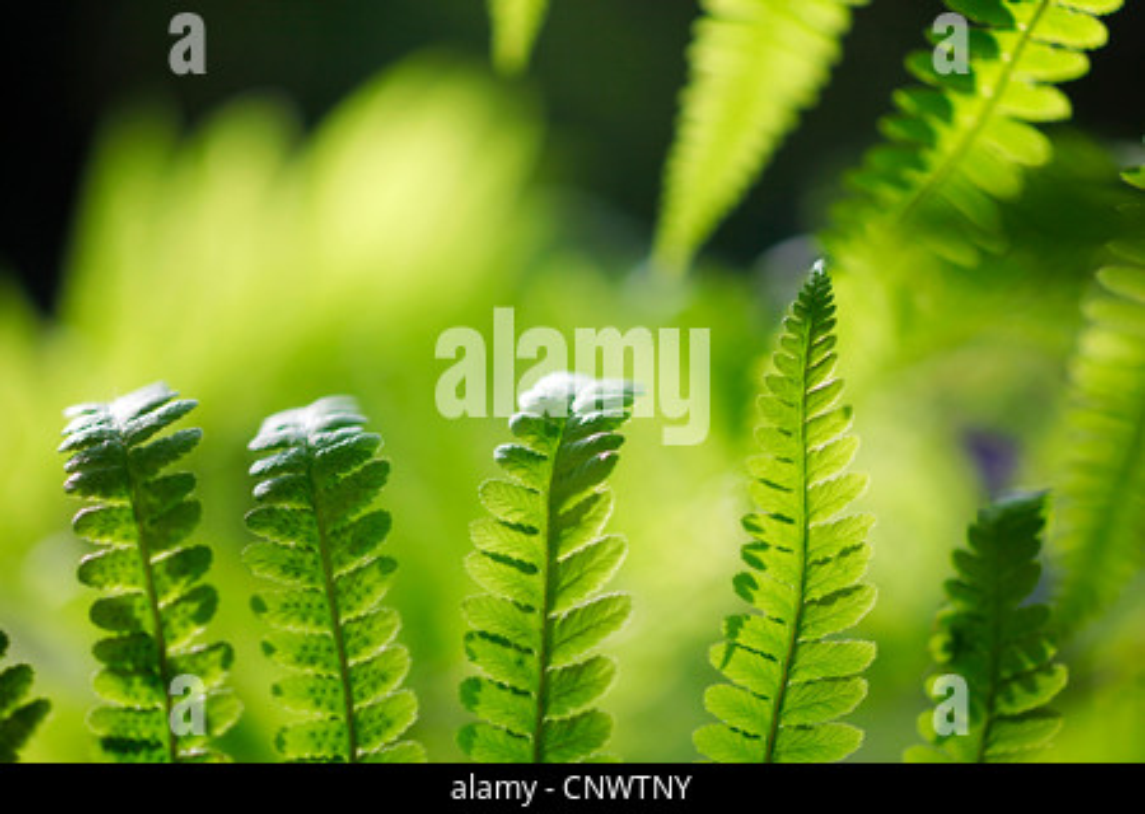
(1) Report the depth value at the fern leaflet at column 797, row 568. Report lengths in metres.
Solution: around 0.198 m
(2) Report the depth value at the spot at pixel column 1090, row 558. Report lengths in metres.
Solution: around 0.228 m
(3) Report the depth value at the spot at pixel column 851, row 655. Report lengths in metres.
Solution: around 0.201 m
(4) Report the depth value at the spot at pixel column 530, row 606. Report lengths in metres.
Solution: around 0.202 m
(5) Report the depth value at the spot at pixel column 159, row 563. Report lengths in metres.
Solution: around 0.205 m
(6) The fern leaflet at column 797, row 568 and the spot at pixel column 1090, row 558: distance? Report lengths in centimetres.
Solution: around 5.7 cm
